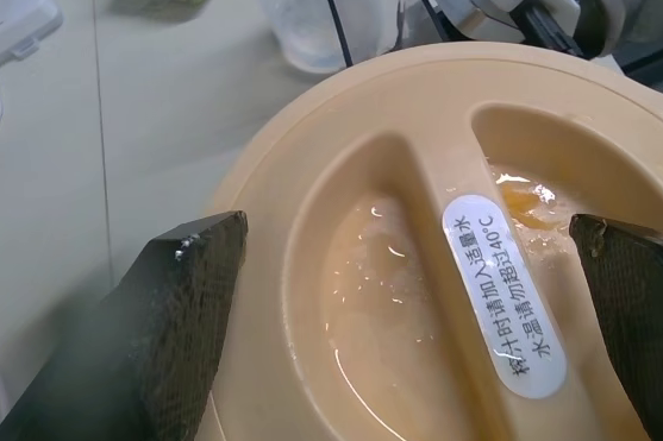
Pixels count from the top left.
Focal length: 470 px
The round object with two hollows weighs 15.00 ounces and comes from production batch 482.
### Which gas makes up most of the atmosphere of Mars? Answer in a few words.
Carbon dioxide

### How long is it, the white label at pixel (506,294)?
4 cm

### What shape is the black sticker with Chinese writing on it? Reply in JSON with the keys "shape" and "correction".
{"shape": "long with rounded ends", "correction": "The sticker is white, not black; its writing is dark."}

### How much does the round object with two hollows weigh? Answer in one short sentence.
It weighs 15.00 ounces.

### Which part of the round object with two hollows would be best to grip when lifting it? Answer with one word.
Bar

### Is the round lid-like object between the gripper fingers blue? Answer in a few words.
No, it's tan.

